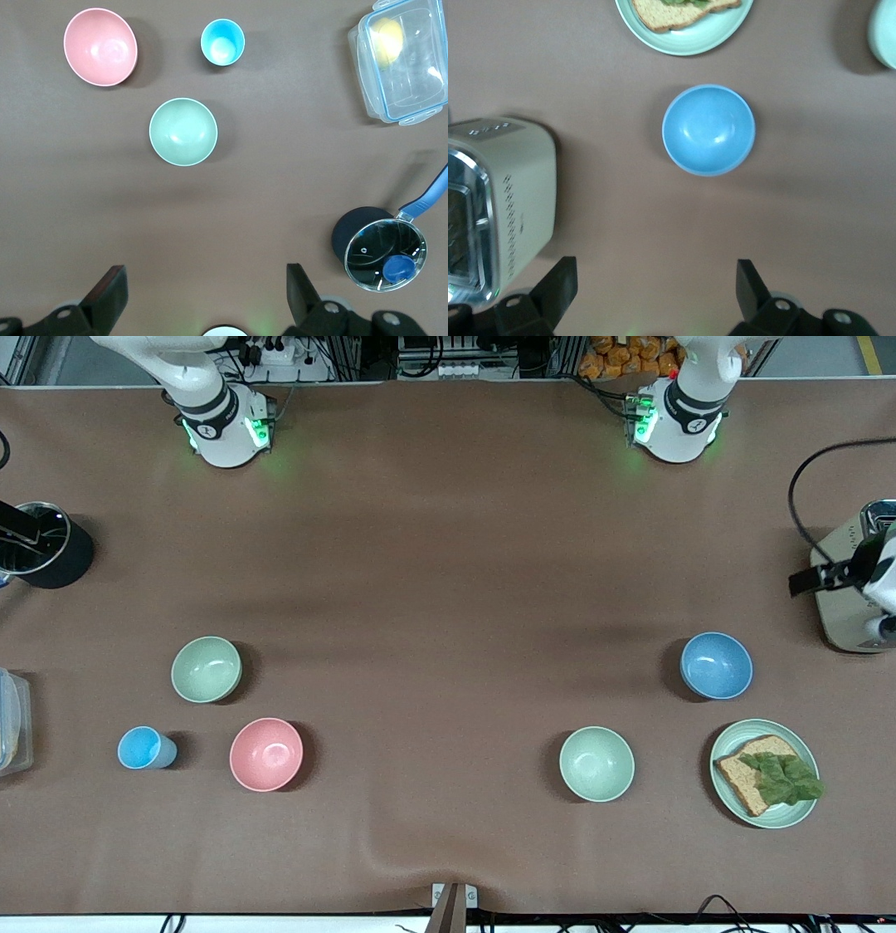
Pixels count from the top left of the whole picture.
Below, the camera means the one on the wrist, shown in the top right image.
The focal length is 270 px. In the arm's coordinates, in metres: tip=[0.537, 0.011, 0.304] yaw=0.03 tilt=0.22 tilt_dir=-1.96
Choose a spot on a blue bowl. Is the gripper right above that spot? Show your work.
Blue bowl: at (708, 129)
Spot straight below the gripper: (683, 160)
Error right in the picture ≈ 0.038 m
Error up in the picture ≈ 0.044 m
Picture right, in the arm's axes = (cos(yaw), sin(yaw)) = (cos(0.03), sin(0.03)) = (1.000, 0.030)
Picture up, in the arm's axes = (-sin(yaw), cos(yaw)) = (-0.030, 1.000)
Move = error right × picture right + error up × picture up = 0.038 × (1.000, 0.030) + 0.044 × (-0.030, 1.000) = (0.037, 0.045) m
Goal = tip + move = (0.537, 0.011) + (0.037, 0.045) = (0.574, 0.056) m
Length of the move = √(0.037² + 0.045²) = 0.058 m
Lined up (within 0.02 m)? 0.058 ≥ 0.02, so no
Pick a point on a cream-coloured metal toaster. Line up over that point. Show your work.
Cream-coloured metal toaster: at (497, 210)
Spot straight below the gripper: (683, 160)
Error right in the picture ≈ -0.227 m
Error up in the picture ≈ -0.035 m
Picture right, in the arm's axes = (cos(yaw), sin(yaw)) = (cos(0.03), sin(0.03)) = (1.000, 0.030)
Picture up, in the arm's axes = (-sin(yaw), cos(yaw)) = (-0.030, 1.000)
Move = error right × picture right + error up × picture up = -0.227 × (1.000, 0.030) + (-0.035) × (-0.030, 1.000) = (-0.226, -0.042) m
Goal = tip + move = (0.537, 0.011) + (-0.226, -0.042) = (0.311, -0.031) m
Length of the move = √((-0.226)² + (-0.042)²) = 0.230 m
Lined up before the move (within 0.02 m)? 0.230 ≥ 0.02, so no
